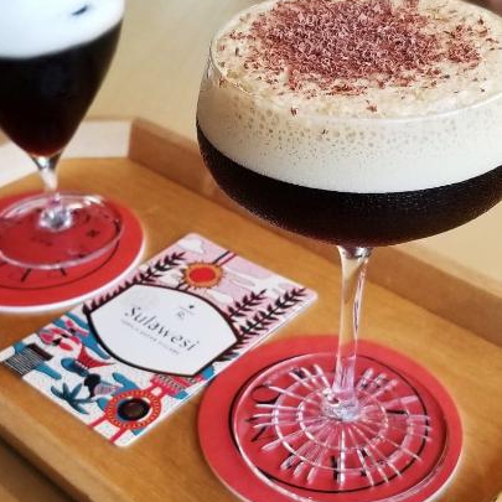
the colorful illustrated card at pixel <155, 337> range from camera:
538 millimeters
